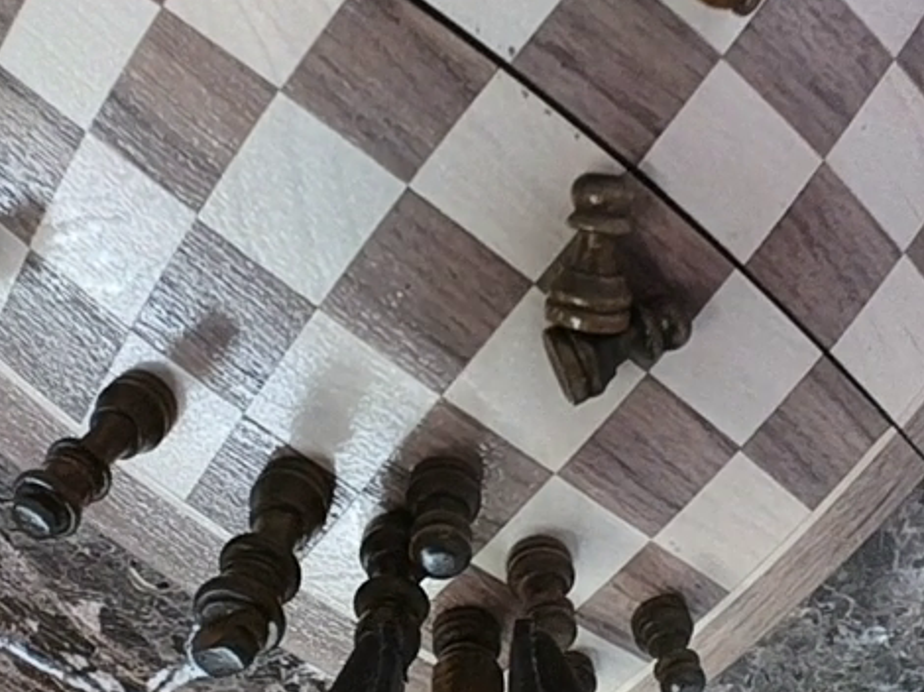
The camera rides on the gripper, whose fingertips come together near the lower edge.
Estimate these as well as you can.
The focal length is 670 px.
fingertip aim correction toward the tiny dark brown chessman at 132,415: 6.5 centimeters left, then 1.6 centimeters up
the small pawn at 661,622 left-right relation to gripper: Right
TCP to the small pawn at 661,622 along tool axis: 3.8 centimeters
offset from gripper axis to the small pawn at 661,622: 5.0 centimeters right, then 4.2 centimeters down
